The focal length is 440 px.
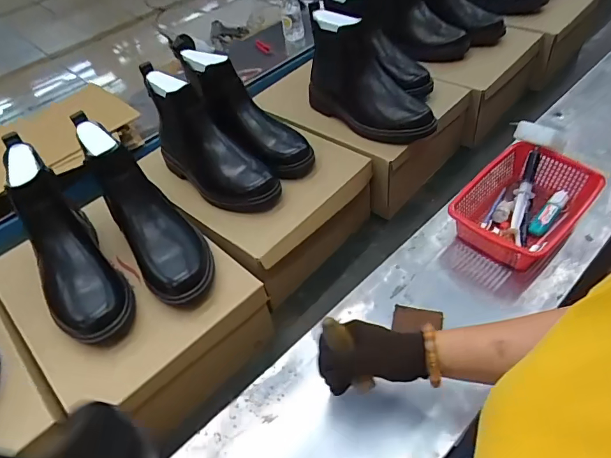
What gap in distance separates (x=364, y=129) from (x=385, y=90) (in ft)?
0.235

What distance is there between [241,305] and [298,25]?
0.970 m

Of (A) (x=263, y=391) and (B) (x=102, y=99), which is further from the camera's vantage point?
(B) (x=102, y=99)

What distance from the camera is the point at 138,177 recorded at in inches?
22.59

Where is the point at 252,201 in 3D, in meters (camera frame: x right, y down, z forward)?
(-0.076, -0.040, 0.635)

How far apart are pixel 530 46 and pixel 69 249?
0.892 meters

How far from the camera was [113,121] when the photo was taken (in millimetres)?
974

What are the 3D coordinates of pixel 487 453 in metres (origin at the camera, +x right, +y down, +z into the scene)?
(0.123, 0.152, 0.295)

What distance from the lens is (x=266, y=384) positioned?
57.6cm

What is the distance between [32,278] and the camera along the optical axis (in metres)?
0.607

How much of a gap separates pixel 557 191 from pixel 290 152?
0.446m

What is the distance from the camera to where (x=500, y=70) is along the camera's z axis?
81.0cm

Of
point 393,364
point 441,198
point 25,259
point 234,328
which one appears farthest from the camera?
point 441,198

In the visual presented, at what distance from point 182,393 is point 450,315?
374mm

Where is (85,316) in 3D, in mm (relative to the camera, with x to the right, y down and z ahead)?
(-254, 101, 506)

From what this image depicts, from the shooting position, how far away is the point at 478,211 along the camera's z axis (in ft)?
2.457

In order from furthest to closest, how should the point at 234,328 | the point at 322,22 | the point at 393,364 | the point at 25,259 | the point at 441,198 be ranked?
the point at 441,198
the point at 322,22
the point at 25,259
the point at 234,328
the point at 393,364

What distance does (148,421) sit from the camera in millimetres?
499

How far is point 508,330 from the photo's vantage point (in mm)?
446

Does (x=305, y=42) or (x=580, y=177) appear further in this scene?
(x=305, y=42)

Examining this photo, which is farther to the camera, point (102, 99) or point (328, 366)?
point (102, 99)

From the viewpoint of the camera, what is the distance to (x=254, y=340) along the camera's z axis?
598 mm

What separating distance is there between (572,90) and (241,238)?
2.556 ft
